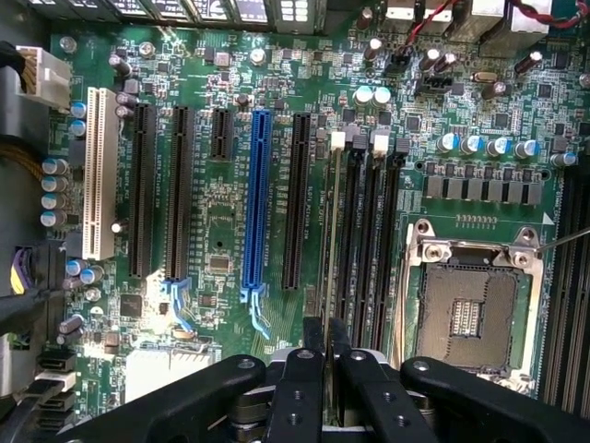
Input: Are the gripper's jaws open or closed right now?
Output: Closed, or nearly so
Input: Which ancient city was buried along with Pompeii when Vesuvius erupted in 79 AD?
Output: Herculaneum
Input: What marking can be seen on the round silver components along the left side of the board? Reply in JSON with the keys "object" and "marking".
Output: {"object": "round silver components", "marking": "blue patch on the top"}
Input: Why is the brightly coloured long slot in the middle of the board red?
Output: That slot is actually blue, not red.
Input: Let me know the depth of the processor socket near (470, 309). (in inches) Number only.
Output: 7.6
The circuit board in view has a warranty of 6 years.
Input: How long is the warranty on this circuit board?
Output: 6 years
